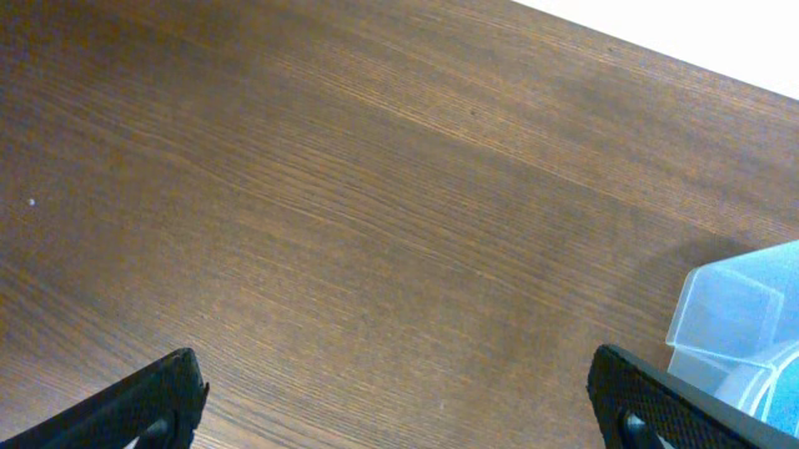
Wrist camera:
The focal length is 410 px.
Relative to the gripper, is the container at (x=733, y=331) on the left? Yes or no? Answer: No
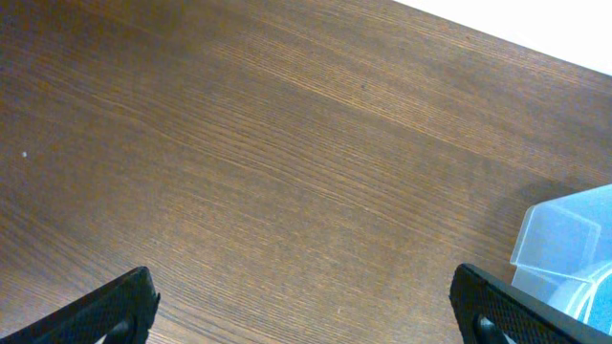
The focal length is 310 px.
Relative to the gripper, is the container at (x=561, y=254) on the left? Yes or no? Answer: No
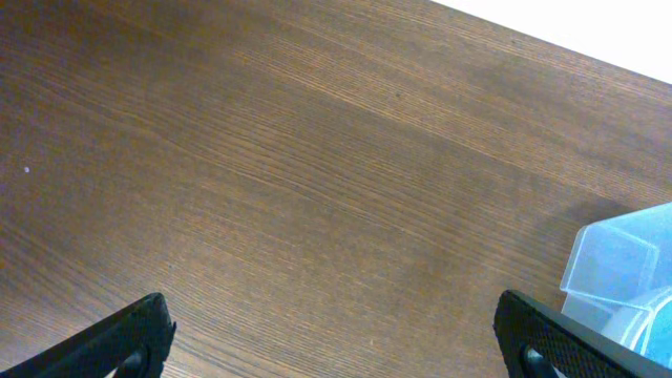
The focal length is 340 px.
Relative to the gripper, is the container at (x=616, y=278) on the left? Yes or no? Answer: No
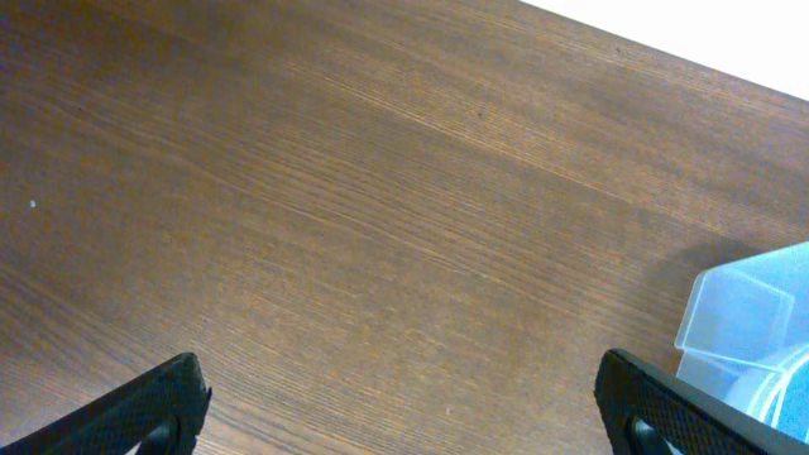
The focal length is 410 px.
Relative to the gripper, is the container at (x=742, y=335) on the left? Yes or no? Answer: No
